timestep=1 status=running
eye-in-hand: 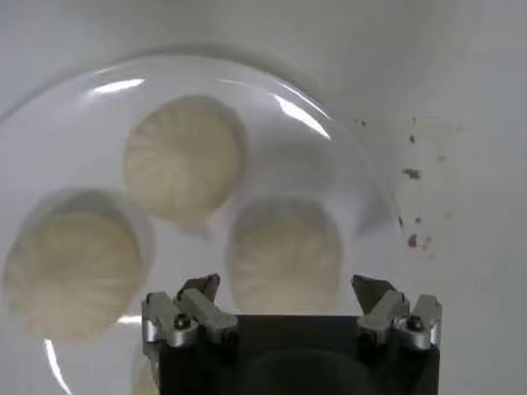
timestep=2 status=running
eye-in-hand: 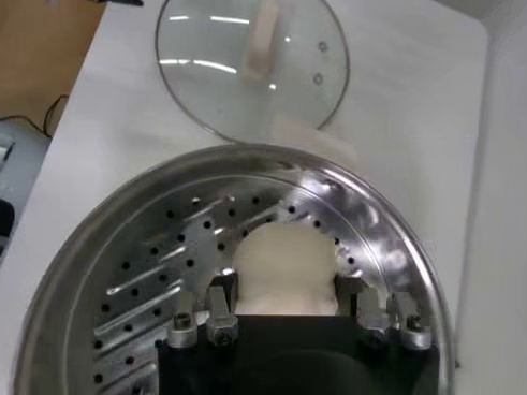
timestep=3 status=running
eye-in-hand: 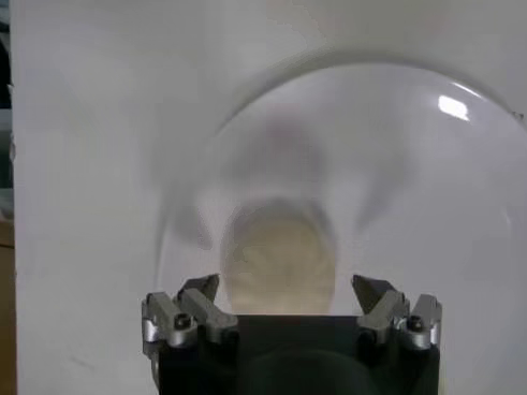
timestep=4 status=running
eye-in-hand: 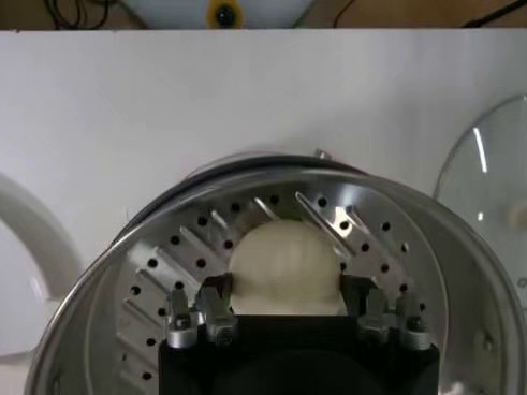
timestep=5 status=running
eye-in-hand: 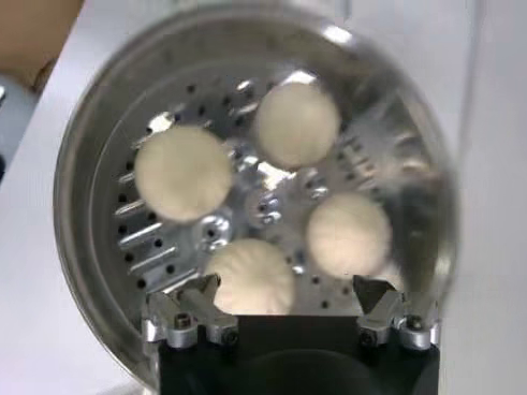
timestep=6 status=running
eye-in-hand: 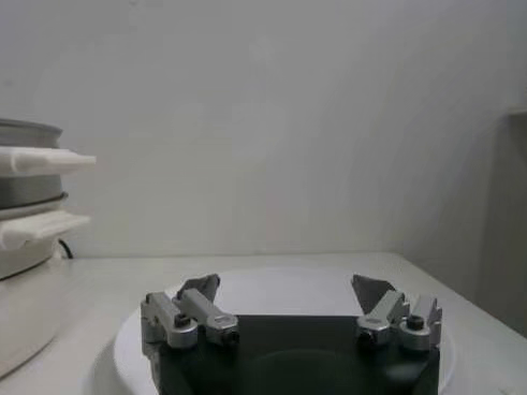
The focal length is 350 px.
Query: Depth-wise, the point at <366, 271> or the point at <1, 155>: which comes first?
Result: point at <1, 155>
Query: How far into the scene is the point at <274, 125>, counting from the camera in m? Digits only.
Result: 0.679
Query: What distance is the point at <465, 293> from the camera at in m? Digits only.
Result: 0.772
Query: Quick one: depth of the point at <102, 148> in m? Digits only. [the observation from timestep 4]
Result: 0.363
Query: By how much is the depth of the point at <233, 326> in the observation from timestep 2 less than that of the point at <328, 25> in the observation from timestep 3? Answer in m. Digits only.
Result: 0.131
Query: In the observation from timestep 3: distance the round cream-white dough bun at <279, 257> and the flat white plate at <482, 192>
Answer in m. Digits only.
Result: 0.171
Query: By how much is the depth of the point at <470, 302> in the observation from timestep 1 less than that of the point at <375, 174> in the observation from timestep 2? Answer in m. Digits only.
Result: 0.221
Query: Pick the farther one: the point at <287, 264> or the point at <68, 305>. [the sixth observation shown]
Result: point at <287, 264>
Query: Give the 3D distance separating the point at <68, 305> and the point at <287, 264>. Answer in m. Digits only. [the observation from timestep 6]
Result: 0.351
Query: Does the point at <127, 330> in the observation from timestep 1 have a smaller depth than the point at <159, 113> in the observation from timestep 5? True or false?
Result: true
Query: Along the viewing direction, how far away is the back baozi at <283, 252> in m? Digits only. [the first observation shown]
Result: 0.263
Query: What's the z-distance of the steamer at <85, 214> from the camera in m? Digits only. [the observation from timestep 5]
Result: 0.250
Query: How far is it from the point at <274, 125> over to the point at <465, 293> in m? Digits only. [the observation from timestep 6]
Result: 0.566
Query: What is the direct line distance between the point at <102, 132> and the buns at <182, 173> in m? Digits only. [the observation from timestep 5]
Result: 0.065
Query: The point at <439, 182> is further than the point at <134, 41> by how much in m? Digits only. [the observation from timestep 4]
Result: 0.069
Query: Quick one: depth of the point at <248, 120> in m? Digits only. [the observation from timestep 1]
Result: 0.256
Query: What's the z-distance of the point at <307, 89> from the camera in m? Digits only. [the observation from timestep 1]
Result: 0.278
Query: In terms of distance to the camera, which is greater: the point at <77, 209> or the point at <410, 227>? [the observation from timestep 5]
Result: point at <410, 227>
